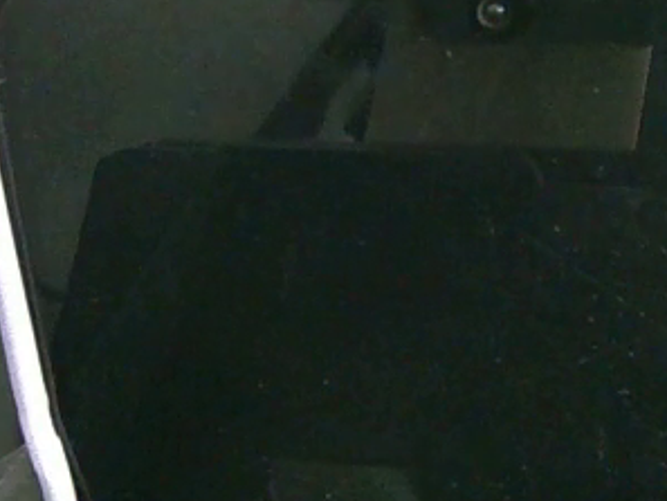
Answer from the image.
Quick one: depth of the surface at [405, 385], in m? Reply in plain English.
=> The depth of the surface at [405, 385] is 0.085 meters.
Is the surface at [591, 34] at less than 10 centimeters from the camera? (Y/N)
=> Y
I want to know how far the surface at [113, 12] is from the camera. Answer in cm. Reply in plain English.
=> In camera coordinates, the surface at [113, 12] has a depth of 7.9 centimeters.
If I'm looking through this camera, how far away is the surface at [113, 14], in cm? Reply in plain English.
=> The distance between the lens and the surface at [113, 14] is 7.9 centimeters.
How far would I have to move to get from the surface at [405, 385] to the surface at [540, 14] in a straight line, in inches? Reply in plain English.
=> A straight line from the surface at [405, 385] to the surface at [540, 14] would be 1.4 inches long.
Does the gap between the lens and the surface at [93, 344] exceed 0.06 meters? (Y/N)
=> Y
